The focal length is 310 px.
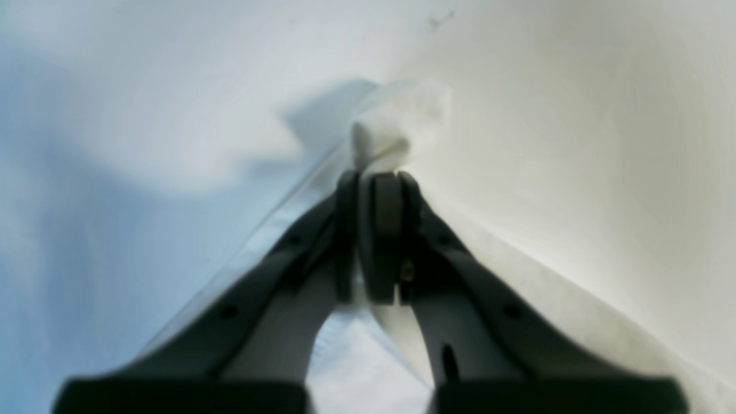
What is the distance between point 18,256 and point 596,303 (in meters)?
0.22

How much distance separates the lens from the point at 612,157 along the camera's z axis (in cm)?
13.0

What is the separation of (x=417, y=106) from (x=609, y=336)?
0.12m

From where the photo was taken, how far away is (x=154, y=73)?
11.9 centimetres

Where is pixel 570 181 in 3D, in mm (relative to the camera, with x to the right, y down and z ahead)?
(80, -12, 128)

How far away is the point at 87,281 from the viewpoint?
0.371ft

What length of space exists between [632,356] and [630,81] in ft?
0.38

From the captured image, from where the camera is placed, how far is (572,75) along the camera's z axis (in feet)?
0.43

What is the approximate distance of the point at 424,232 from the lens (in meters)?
0.09

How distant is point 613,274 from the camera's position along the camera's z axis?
0.13 m

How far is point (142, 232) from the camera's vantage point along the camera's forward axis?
11.5cm

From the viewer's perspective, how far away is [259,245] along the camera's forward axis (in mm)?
117

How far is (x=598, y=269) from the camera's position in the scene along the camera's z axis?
0.13 metres

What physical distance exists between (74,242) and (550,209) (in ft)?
0.60

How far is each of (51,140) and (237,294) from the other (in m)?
0.11

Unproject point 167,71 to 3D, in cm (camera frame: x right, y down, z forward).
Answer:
(-8.0, -5.4, 11.9)

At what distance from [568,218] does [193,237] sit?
0.15 meters

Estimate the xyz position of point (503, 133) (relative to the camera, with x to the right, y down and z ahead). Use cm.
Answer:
(5.2, -3.1, 12.7)
